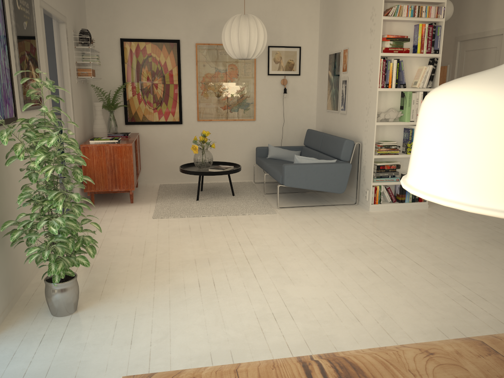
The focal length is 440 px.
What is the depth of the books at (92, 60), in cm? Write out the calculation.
Opposite edges: (82, 59), (99, 60)
Real size ≈ 21.4 cm
Size in the image = √((99 - 82)² + (60 - 59)²) = 17 px
Depth = focal length × real size / size in the image = 440 × 21.4 / 17 = 553.9 cm
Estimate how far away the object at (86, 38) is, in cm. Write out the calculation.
Opposite edges: (85, 28), (85, 46)
Real size ≈ 19.5 cm
Size in the image = 46 - 28 = 18 px
Depth = focal length × real size / size in the image = 440 × 19.5 / 18 = 476.7 cm
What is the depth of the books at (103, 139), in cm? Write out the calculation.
Opposite edges: (89, 139), (121, 139)
Real size ≈ 35.3 cm
Size in the image = 121 - 89 = 32 px
Depth = focal length × real size / size in the image = 440 × 35.3 / 32 = 485.4 cm
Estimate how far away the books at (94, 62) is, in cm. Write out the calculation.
Opposite edges: (83, 62), (100, 62)
Real size ≈ 21.5 cm
Size in the image = 100 - 83 = 17 px
Depth = focal length × real size / size in the image = 440 × 21.5 / 17 = 556.5 cm
